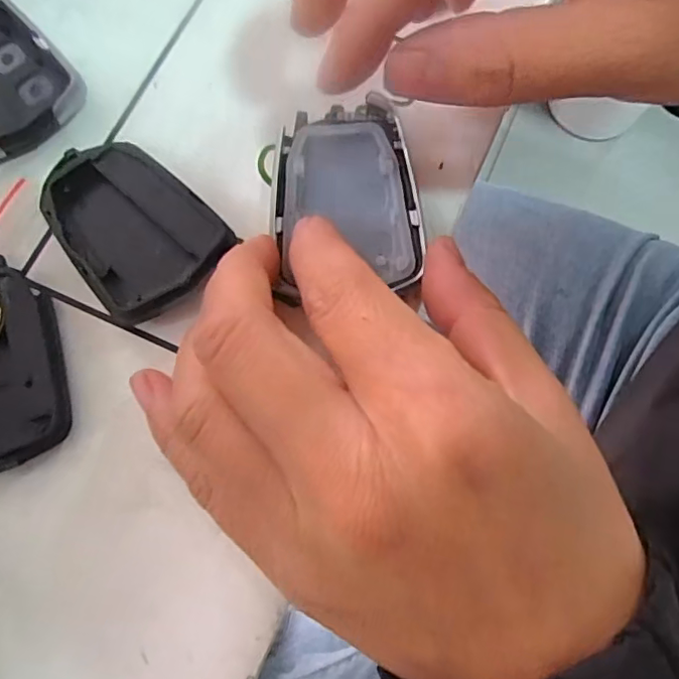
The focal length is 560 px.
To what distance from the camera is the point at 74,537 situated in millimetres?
140

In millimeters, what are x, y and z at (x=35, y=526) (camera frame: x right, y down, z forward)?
(-76, 47, 141)

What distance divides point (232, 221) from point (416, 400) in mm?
91

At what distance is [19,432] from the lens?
0.450ft

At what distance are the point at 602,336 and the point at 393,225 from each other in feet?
0.87

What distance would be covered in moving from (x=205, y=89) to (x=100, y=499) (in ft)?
0.40

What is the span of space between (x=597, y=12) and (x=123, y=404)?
0.14m

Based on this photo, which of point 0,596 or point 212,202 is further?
point 212,202

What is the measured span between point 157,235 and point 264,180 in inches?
1.39

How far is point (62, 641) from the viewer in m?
0.13

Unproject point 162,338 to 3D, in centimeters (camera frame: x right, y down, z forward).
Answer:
(-4.9, 0.0, 15.4)

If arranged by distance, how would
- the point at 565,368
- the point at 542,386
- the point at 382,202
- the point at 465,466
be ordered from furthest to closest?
1. the point at 565,368
2. the point at 382,202
3. the point at 542,386
4. the point at 465,466

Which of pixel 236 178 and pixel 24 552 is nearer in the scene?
pixel 24 552

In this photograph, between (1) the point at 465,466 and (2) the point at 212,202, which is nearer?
(1) the point at 465,466

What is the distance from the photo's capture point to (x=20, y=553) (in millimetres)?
139

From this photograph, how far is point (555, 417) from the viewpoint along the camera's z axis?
125 mm

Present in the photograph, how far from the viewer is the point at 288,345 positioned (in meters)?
0.11

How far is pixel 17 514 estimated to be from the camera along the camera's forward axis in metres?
0.14

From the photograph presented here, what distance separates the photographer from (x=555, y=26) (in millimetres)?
118

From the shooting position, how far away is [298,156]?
0.527ft

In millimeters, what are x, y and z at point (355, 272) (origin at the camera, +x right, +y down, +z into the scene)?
(3, -14, 121)

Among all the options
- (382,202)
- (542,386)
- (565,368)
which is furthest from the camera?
(565,368)

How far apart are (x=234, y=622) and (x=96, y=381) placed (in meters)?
0.07
